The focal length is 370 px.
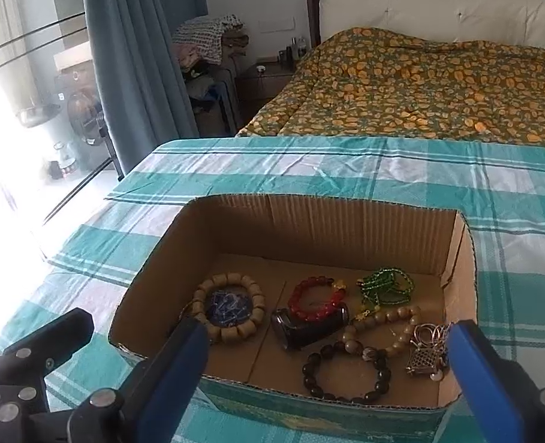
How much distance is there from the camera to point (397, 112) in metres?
1.44

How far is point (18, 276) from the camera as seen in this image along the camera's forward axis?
60.59 inches

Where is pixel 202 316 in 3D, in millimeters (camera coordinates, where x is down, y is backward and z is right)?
(95, -360, -72)

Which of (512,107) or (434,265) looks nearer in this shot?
(434,265)

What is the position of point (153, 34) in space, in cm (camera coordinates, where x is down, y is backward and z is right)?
(-95.7, -167.3, -64.7)

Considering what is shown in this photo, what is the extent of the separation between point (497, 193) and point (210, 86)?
6.668 feet

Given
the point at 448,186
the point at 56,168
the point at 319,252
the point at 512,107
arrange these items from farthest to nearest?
the point at 56,168
the point at 512,107
the point at 448,186
the point at 319,252

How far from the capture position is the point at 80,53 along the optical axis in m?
2.17

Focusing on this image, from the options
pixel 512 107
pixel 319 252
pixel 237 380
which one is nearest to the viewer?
pixel 237 380

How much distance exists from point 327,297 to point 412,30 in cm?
201.3

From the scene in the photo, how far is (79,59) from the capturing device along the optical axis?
7.208 ft

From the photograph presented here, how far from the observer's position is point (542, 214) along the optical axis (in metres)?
0.40

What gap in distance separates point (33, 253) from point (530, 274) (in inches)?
78.61

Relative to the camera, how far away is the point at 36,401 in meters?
0.10

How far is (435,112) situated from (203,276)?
1.31 meters

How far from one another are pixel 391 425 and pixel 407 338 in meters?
0.10

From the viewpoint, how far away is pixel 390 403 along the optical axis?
0.27 metres

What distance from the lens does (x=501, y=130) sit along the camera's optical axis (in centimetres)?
118.4

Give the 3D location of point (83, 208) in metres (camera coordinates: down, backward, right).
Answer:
(-0.070, -1.930, -1.096)

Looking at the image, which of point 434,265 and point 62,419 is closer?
point 62,419

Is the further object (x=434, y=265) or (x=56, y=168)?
(x=56, y=168)

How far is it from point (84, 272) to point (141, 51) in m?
1.52

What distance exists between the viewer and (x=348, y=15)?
1943mm
